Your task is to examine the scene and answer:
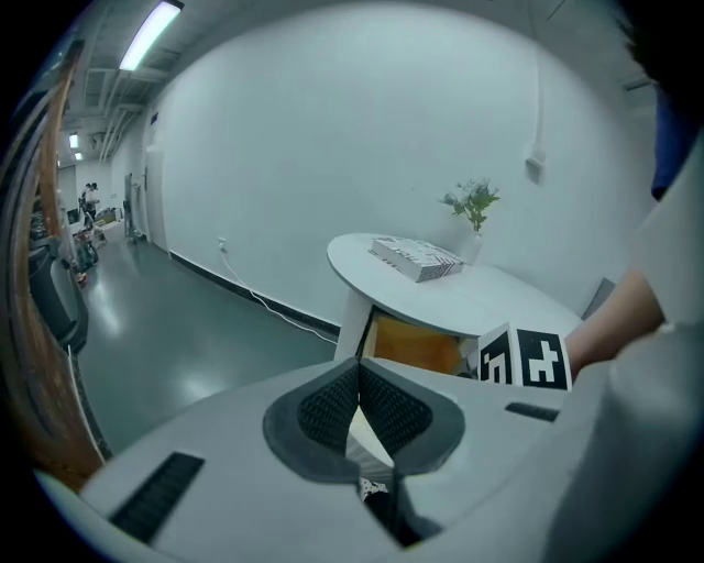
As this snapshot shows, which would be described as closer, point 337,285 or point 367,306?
point 367,306

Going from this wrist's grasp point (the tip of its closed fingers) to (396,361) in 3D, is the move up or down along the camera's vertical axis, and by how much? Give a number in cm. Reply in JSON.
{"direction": "down", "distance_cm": 16.4}

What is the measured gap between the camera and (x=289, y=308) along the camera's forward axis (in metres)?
1.117

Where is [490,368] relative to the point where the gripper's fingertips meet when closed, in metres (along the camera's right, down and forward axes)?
(0.116, 0.028, 0.006)

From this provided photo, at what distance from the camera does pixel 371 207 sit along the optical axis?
0.731m

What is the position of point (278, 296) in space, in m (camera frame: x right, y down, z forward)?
(-0.533, 0.119, 1.114)

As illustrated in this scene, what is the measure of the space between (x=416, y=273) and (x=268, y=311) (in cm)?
117.5

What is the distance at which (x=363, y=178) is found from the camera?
68.5 centimetres

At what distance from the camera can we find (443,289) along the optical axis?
0.319 m

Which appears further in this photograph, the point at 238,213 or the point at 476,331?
the point at 238,213

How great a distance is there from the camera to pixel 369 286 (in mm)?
268

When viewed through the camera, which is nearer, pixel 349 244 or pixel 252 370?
pixel 349 244

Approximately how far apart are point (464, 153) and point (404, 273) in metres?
0.670

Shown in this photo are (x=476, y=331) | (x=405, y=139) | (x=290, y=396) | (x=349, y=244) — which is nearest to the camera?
(x=290, y=396)

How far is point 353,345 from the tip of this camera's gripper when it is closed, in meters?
0.379

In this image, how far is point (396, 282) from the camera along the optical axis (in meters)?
0.303

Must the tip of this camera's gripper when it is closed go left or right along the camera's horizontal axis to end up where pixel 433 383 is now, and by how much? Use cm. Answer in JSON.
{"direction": "right", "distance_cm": 3.2}

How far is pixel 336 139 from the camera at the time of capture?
24.92 inches

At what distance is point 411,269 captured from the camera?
32.5cm

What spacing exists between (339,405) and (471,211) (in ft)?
2.318

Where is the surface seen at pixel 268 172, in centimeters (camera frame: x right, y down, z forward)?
(-47.4, -60.0, 77.1)

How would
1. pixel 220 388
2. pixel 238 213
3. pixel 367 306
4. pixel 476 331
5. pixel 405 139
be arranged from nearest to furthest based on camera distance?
pixel 476 331 → pixel 367 306 → pixel 405 139 → pixel 220 388 → pixel 238 213

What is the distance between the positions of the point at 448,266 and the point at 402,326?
0.188 metres

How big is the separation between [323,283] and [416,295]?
75.3 cm

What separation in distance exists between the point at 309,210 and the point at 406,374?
87.4 cm

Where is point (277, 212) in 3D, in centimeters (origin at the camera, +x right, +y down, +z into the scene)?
(-43.3, -38.0, 85.8)

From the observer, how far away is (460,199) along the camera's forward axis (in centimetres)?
51.0
